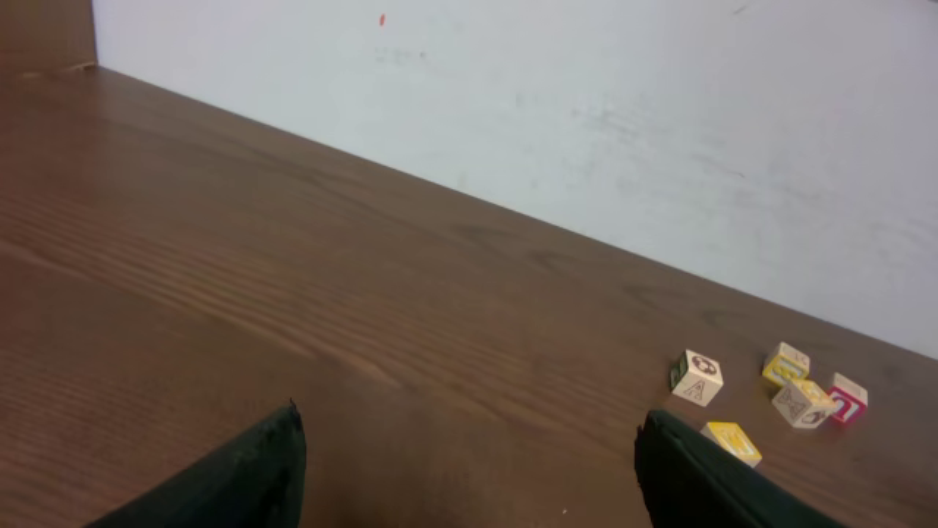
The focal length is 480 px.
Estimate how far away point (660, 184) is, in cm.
56.6
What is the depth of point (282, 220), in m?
0.44
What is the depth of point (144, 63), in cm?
58.4
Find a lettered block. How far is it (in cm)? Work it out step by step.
Position in the image: (695, 373)
Opposite edges: (687, 398), (705, 356)
Size in the image = √((705 − 687)² + (398 − 356)²) = 46 px
True size ≈ 3.8 cm
Distance = focal length × true size / size in the image = 480 × 3.8 / 46 = 39.7 cm
